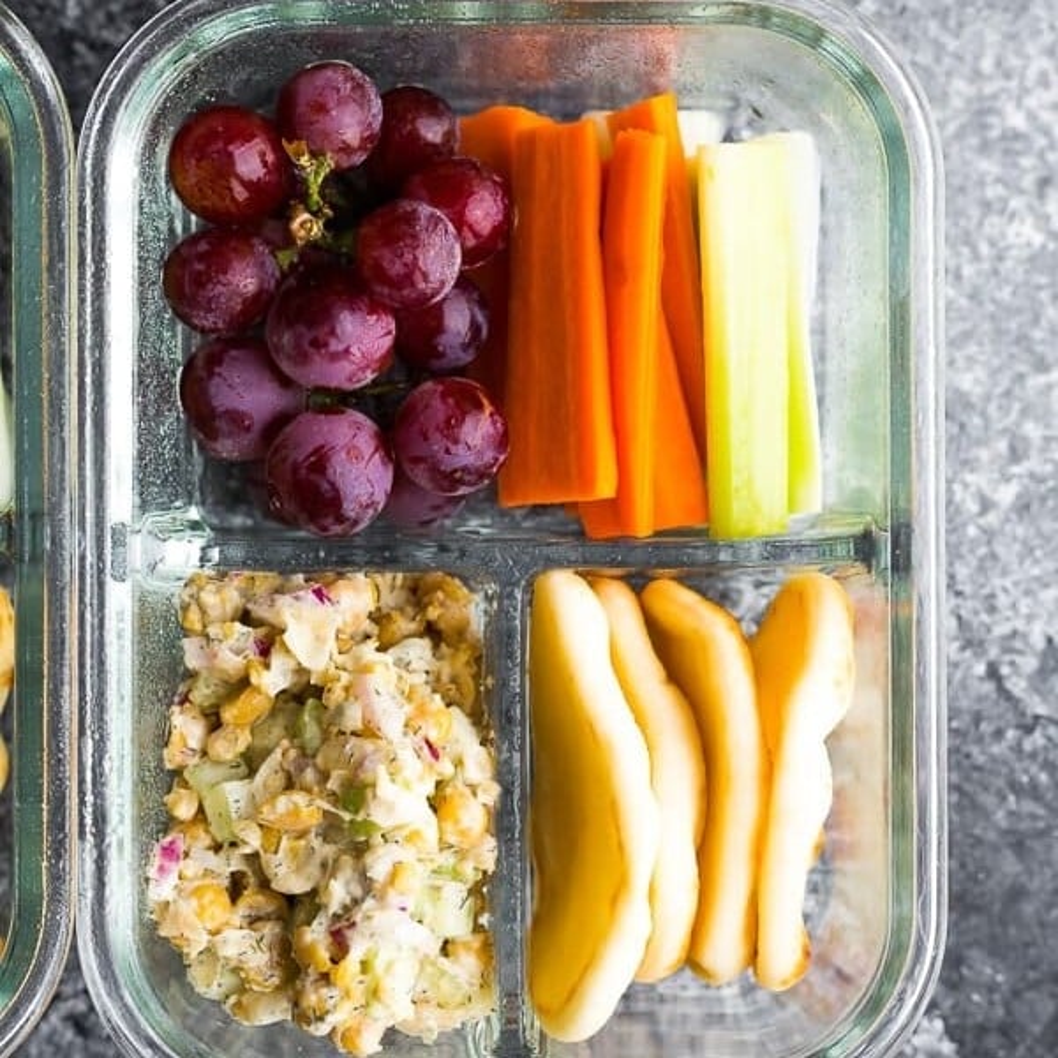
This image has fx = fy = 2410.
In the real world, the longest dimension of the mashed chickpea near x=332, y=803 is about 3.5 inches.
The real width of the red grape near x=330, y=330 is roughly 0.9 inches.
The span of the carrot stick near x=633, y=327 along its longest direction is 3.0 inches.
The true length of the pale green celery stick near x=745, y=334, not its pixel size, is 2.9 inches.
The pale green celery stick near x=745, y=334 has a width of 0.6 inches.
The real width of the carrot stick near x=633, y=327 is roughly 0.3 inches.
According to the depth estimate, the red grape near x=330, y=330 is 16.9 inches from the camera.
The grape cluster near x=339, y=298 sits 17.0 inches from the camera.
